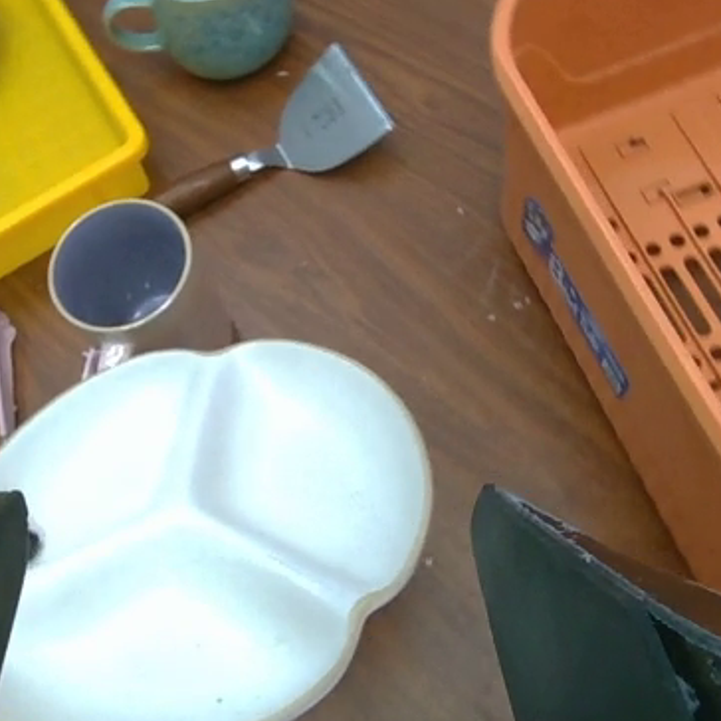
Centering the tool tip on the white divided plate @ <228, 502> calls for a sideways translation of 1.0 cm to the left.
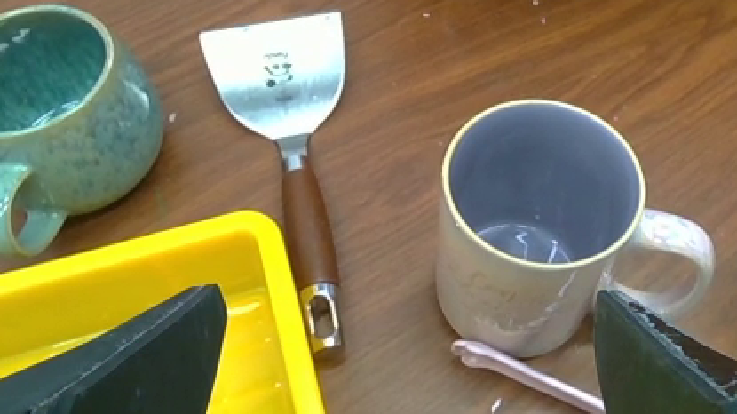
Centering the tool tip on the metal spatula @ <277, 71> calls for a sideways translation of 9.7 cm to the left.
